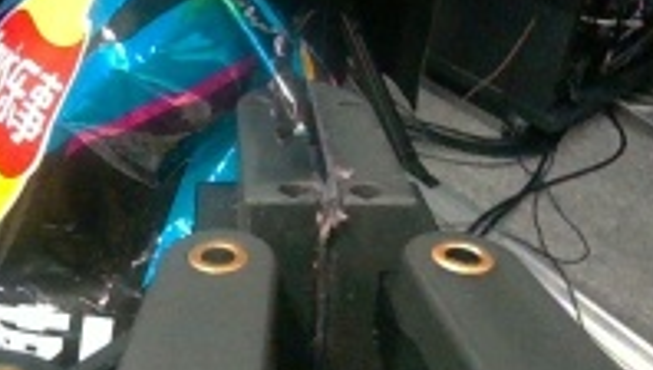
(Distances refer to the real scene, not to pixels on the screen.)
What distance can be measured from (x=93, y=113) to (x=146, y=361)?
0.069 meters

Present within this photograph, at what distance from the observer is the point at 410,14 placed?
1578mm

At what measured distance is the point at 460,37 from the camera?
1.640 m

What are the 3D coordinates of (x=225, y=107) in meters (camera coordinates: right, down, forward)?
(-0.017, -0.013, 0.120)

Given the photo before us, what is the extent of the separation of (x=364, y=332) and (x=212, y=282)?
0.024 metres

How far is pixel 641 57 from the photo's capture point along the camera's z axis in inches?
75.35

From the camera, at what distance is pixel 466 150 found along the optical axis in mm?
1737

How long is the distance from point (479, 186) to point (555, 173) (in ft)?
0.660

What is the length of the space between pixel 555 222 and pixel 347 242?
5.138ft

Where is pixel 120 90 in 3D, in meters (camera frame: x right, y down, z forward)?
(-0.035, -0.016, 0.118)

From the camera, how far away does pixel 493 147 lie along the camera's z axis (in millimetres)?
1736

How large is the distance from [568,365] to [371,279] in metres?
0.027

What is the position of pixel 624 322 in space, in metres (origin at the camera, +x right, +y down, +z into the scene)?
(0.519, 0.236, 1.381)

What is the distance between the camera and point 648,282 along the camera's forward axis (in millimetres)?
1470

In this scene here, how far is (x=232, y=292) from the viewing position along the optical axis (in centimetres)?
6.9

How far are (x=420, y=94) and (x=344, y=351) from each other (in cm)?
171.4

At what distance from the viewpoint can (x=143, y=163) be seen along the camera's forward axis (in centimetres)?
12.0

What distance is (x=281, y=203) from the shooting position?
0.268ft
